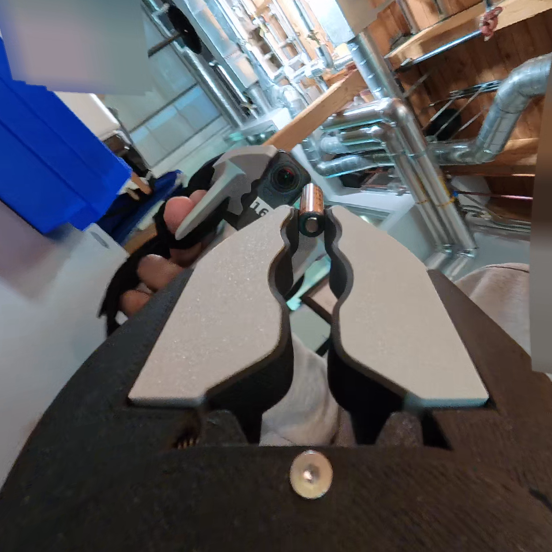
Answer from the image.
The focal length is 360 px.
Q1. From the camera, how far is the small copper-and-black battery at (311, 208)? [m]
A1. 0.131m.

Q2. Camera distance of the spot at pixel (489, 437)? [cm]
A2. 5.8cm.

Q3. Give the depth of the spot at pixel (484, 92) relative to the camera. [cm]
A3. 269.4cm.

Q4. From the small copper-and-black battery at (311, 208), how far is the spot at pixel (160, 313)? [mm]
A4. 69mm.

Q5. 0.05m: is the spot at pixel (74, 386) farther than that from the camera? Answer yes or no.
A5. Yes.

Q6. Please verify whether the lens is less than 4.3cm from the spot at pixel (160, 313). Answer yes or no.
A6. No.

